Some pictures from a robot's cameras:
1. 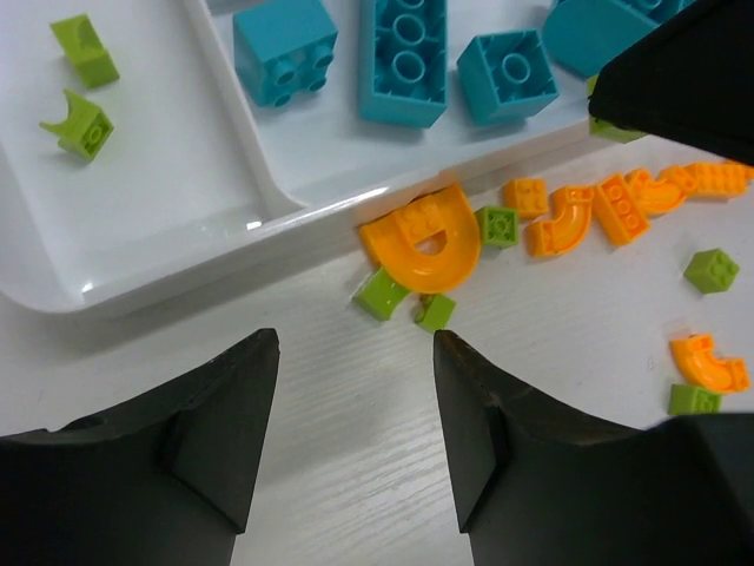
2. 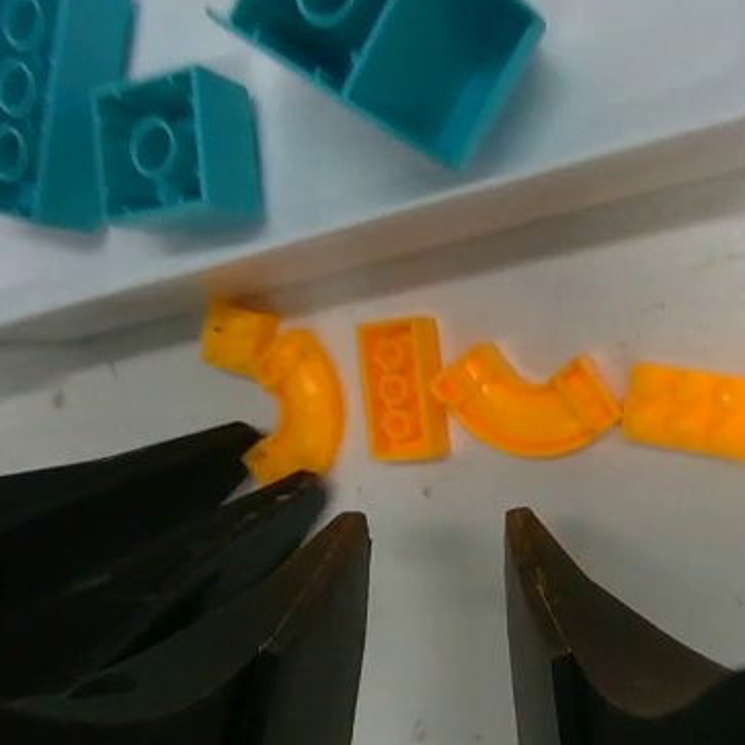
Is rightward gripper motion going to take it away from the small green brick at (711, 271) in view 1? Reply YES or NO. NO
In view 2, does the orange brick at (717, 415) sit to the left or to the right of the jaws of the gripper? Right
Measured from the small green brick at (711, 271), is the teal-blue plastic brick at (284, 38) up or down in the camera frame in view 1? Up
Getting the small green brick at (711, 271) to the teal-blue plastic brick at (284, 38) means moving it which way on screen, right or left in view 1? Left
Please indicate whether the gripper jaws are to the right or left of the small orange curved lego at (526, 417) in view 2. Left
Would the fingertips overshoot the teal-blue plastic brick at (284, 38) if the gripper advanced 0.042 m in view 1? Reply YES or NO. NO
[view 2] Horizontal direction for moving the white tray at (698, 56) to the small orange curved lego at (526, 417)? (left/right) Left
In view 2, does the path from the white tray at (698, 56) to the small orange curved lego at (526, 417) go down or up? Down
